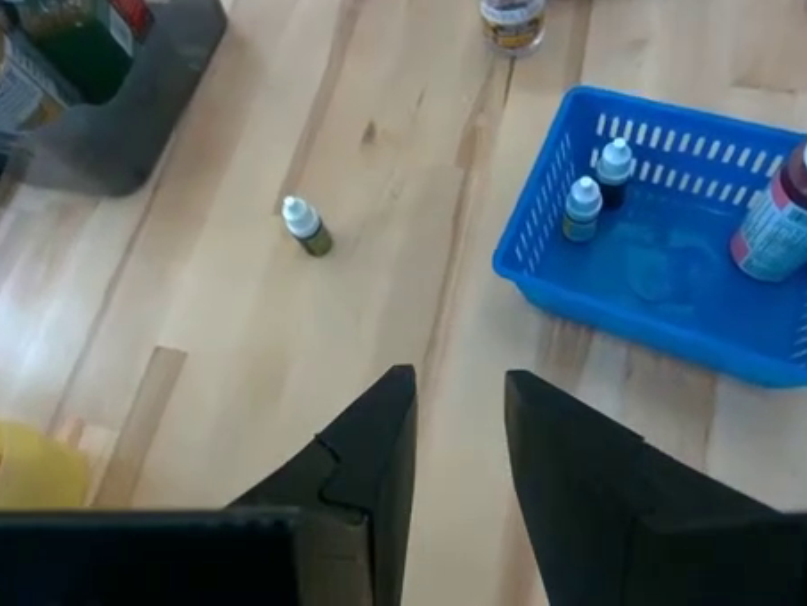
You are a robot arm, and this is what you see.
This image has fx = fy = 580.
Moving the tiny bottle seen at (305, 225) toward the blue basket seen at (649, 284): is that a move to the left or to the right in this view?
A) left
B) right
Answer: B
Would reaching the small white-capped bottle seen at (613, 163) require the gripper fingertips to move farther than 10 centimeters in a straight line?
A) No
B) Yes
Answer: B
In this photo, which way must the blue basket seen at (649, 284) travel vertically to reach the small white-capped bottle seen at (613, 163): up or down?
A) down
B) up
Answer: B
